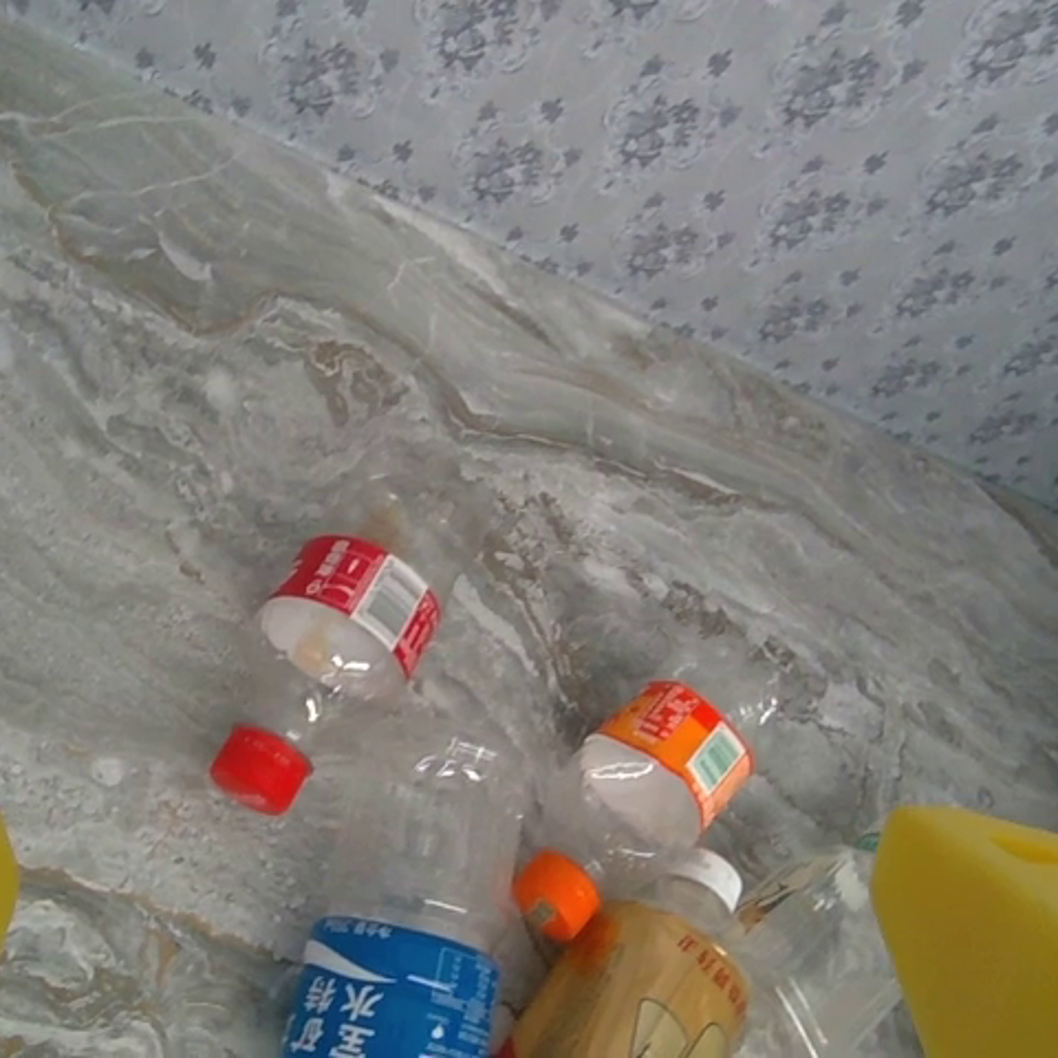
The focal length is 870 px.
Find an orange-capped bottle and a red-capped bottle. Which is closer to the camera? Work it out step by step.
Orange-capped bottle: at (664, 761), depth ≈ 35.0 cm
Red-capped bottle: at (342, 640), depth ≈ 30.0 cm
Depths: 30.0 < 35.0
Closer to the camera: red-capped bottle
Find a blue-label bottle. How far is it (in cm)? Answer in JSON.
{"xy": [384, 981], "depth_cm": 25.8}
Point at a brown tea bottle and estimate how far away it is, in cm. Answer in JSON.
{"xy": [651, 992], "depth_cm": 29.7}
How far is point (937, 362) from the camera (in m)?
0.618
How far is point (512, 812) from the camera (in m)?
0.366
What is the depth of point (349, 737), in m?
0.349
